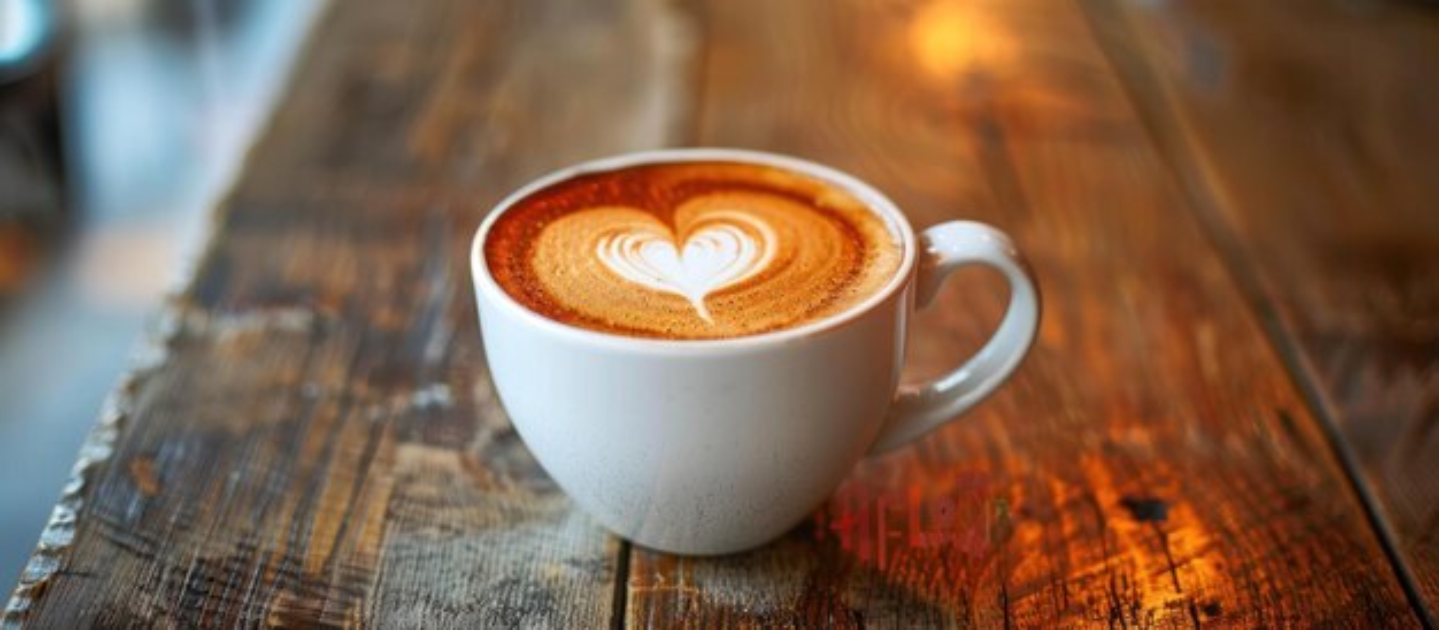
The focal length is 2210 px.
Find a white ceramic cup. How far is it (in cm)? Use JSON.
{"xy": [736, 394], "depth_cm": 43.7}
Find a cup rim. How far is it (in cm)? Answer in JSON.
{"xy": [690, 157], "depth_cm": 50.8}
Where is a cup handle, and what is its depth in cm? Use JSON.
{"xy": [991, 355], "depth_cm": 48.4}
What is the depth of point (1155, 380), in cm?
55.4
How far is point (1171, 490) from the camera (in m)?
0.508
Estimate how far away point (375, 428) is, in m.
0.524
